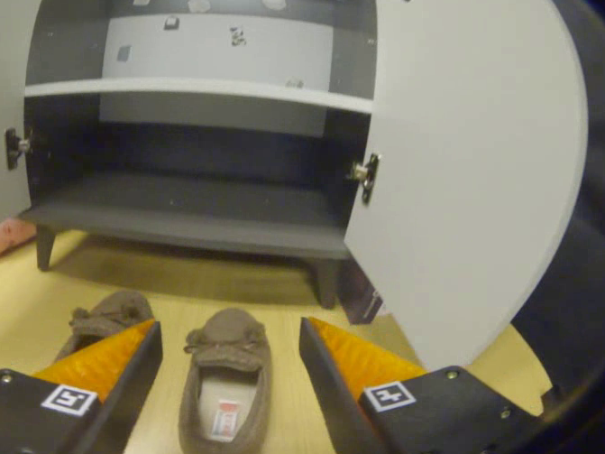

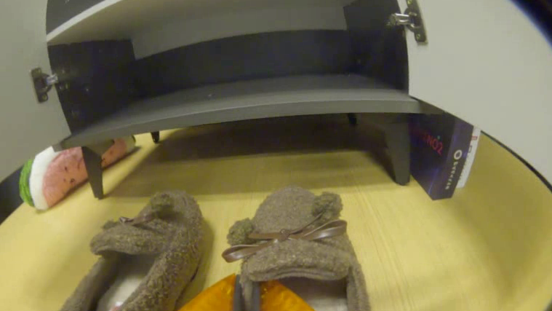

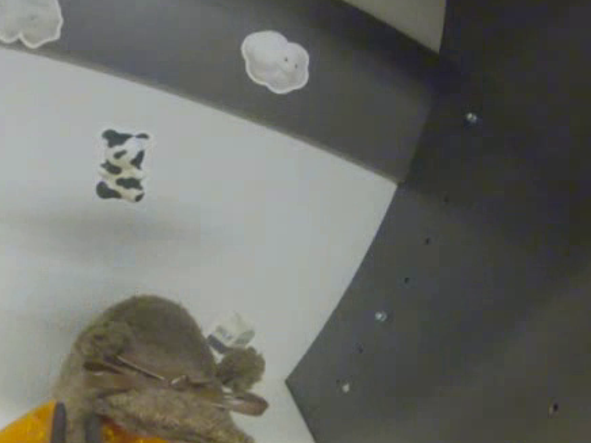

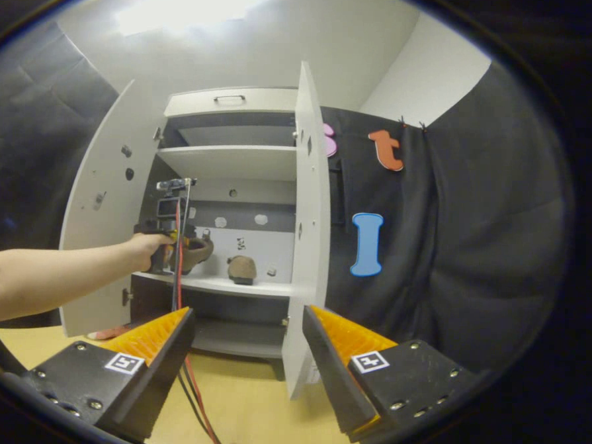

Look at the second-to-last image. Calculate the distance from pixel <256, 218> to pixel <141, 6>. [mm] Just about 176 mm.
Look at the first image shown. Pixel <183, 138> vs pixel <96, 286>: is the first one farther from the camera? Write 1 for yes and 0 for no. 1
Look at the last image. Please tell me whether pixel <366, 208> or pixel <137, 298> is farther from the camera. It's pixel <366, 208>.
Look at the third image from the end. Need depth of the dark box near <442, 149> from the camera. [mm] It's 218 mm away.
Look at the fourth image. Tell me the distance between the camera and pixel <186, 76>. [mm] Its depth is about 1402 mm.
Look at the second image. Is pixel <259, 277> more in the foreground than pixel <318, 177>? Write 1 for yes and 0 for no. 1
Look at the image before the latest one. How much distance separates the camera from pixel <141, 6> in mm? About 229 mm from the camera.
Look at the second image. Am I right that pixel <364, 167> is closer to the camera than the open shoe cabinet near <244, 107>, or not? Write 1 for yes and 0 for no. 0
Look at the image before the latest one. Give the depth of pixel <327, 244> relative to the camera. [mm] Somewhere near 330 mm.
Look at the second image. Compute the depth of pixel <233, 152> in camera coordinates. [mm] Maybe 379 mm.
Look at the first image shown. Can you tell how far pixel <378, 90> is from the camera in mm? Looks like 300 mm.
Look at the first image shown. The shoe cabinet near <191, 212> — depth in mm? 360 mm, roughly.
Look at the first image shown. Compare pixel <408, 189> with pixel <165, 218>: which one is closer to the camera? Pixel <408, 189>, by the look of it.
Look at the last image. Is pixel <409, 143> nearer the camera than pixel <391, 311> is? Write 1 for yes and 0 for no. 0
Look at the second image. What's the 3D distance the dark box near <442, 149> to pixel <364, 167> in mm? Approximately 118 mm.
